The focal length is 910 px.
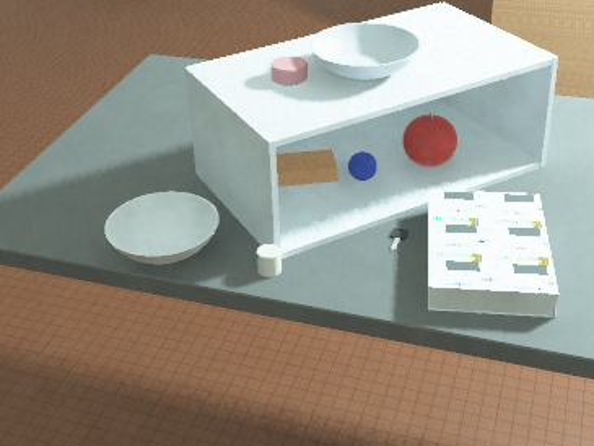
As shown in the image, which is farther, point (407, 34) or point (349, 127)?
point (349, 127)

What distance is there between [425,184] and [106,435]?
0.881 meters

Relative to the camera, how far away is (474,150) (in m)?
1.417

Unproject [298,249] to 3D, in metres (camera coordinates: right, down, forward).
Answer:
(0.002, 0.035, 1.222)

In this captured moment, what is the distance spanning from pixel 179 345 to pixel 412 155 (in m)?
0.884

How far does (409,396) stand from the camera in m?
1.889

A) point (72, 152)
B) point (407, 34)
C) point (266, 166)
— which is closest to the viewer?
point (266, 166)

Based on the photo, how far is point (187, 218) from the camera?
1275mm

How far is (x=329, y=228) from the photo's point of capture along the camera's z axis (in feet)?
4.113

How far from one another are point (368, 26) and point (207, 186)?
1.106ft

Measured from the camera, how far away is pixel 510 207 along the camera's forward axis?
1235 millimetres

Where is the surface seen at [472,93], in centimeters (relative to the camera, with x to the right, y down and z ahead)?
(28.4, -21.0, 147.5)

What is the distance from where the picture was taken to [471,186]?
1.332m

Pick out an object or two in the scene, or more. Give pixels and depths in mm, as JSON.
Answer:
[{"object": "bowl", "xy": [365, 49], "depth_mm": 1314}, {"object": "box", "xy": [306, 168], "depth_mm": 1343}, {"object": "cylinder", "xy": [288, 70], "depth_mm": 1229}]

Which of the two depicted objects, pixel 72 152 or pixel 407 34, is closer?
pixel 407 34

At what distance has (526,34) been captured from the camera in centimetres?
284.0

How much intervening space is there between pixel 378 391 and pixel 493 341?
85.8 cm

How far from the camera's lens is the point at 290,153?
4.530ft
